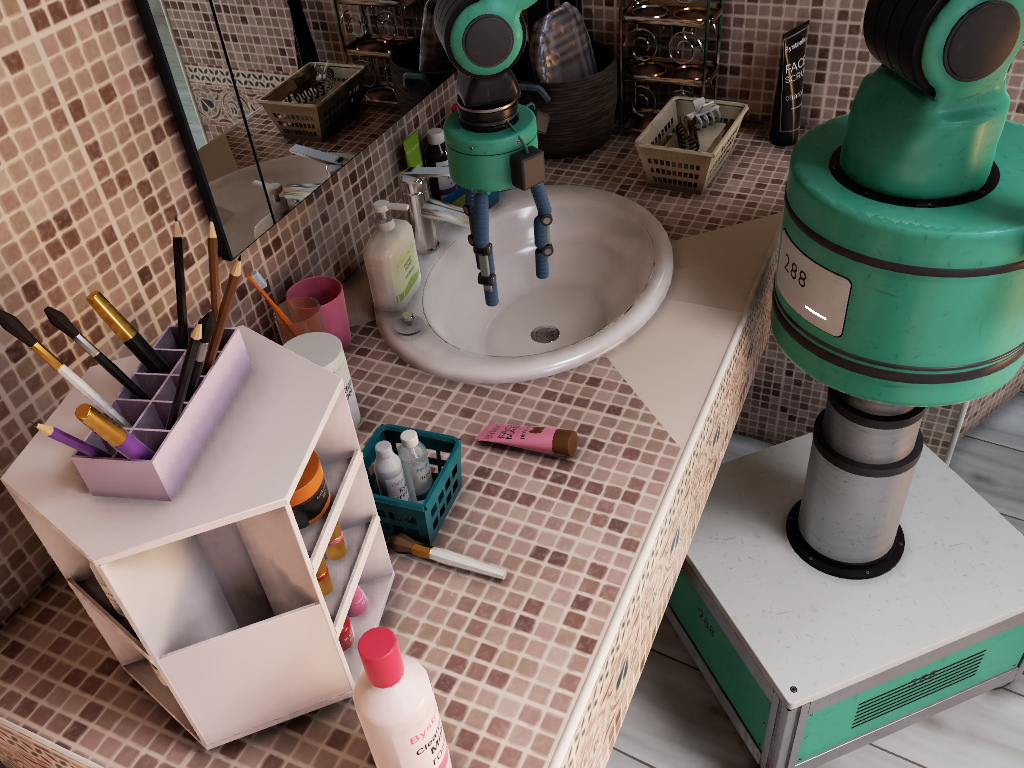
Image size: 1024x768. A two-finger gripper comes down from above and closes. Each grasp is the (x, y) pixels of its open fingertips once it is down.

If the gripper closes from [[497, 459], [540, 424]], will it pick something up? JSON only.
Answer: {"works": true}

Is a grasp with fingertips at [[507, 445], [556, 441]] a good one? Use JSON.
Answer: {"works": false, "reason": "too_narrow"}

